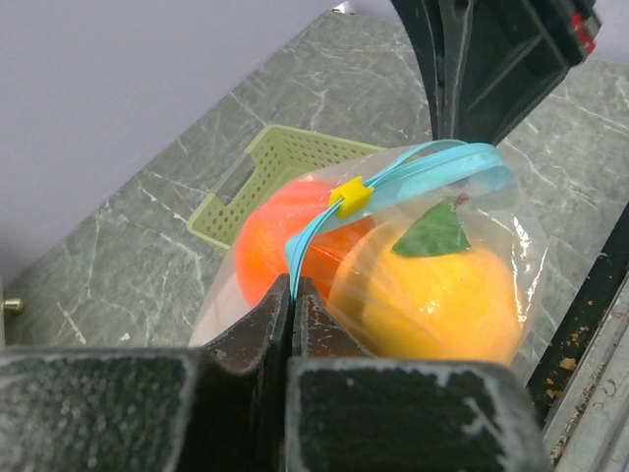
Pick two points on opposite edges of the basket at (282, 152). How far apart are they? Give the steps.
Real size ~ 22.6 cm
Opposite edges: (188, 228), (327, 135)
Apparent size = sqrt((327 - 188)**2 + (228 - 135)**2) = 167 px
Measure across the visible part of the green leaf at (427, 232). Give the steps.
Real size ~ 2.6 cm
Opposite edges: (394, 243), (460, 223)
Apparent size = sqrt((460 - 394)**2 + (243 - 223)**2) = 69 px
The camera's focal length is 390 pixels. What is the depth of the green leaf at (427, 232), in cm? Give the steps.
Distance from the camera = focal length * real size / apparent size = 390 * 2.6 / 69 = 14.7 cm
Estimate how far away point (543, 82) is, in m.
0.190
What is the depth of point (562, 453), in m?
0.349
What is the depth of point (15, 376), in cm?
3.3
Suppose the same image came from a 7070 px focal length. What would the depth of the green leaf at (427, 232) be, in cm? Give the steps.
Distance from the camera = focal length * real size / apparent size = 7070 * 2.6 / 69 = 266.4 cm
